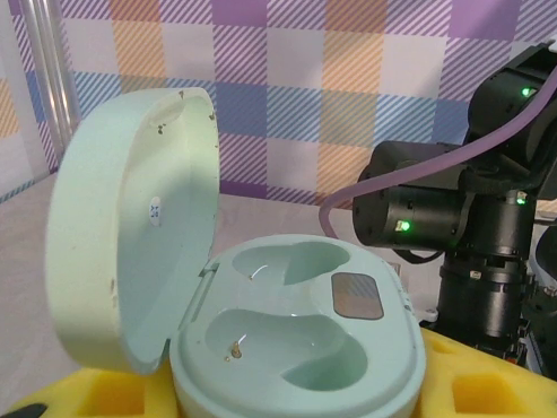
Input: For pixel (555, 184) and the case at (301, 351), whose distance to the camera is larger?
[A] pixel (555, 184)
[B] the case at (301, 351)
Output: A
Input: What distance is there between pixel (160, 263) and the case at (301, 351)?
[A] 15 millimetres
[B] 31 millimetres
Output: B
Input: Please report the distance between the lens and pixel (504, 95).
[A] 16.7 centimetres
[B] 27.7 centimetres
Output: B
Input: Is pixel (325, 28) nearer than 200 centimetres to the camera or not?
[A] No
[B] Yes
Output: B
